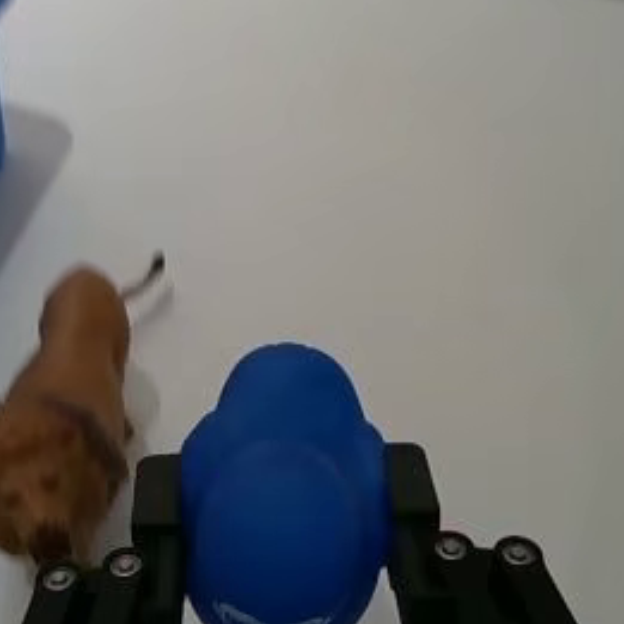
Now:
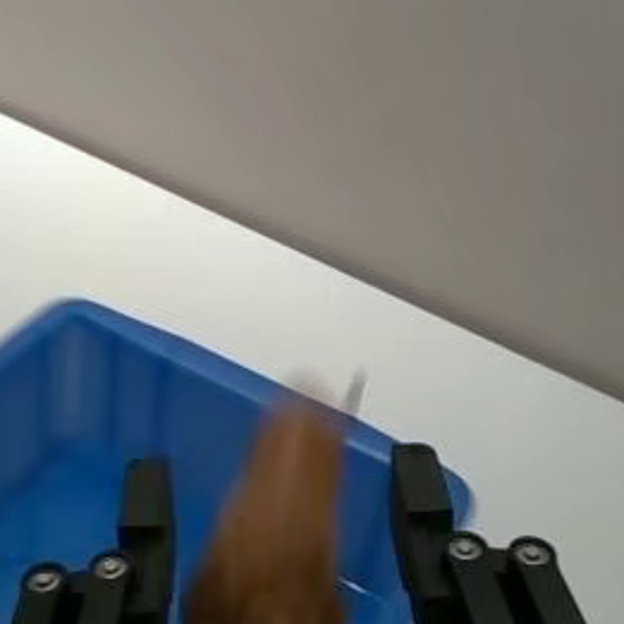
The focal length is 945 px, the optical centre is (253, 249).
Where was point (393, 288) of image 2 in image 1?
out of view
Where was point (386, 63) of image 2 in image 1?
out of view
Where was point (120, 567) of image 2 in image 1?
on the gripper
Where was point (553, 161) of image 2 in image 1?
out of view
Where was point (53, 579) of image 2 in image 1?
on the gripper
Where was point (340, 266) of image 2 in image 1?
out of view
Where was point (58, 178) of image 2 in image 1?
out of view
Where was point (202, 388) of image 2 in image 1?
out of view
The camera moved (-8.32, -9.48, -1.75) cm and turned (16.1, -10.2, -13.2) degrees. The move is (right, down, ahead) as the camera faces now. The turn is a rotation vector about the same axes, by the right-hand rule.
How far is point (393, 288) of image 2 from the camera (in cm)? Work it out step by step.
In image 1: out of view, so can't triangulate
Depth by eye ~ 54.1 cm
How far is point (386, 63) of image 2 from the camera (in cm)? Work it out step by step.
In image 1: out of view, so can't triangulate
Depth by eye ~ 48.8 cm
